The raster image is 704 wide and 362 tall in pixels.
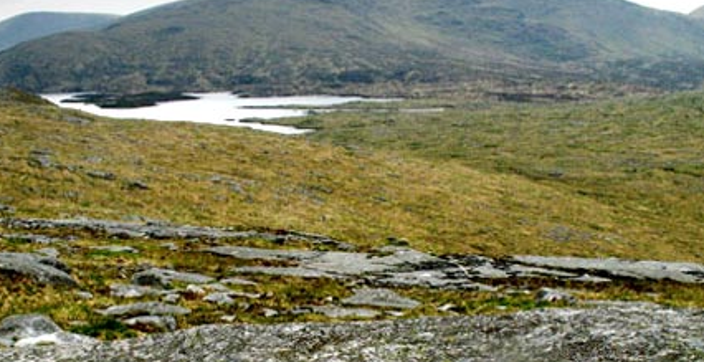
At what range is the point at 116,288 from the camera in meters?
26.9

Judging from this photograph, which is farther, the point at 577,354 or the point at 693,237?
the point at 693,237

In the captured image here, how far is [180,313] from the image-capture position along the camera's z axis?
2319cm

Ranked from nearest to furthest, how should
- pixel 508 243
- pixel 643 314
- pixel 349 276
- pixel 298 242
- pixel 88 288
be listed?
1. pixel 643 314
2. pixel 88 288
3. pixel 349 276
4. pixel 298 242
5. pixel 508 243

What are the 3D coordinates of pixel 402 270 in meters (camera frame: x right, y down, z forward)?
(3.15, 5.70, 41.18)

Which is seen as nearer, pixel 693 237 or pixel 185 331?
pixel 185 331

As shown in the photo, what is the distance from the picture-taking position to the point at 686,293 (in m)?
41.2

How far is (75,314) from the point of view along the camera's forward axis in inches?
839

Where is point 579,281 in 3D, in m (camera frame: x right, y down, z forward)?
(14.31, 6.43, 42.14)

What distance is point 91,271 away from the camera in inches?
1190

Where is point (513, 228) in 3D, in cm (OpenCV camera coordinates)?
(1775, 537, 7324)

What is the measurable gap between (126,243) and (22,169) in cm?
3216

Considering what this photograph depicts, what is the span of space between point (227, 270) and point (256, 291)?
607 cm

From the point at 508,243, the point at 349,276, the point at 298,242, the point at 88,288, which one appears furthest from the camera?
the point at 508,243

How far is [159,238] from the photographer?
149 feet

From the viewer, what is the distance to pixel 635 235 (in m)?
78.1

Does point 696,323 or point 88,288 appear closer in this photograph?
point 696,323

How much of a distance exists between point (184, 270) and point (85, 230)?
15555 millimetres

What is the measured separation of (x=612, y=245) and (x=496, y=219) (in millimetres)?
12712

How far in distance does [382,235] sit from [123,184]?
94.8 feet

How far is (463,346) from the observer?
30.8 feet

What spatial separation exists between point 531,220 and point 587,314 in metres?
71.2

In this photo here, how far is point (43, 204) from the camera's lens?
181ft
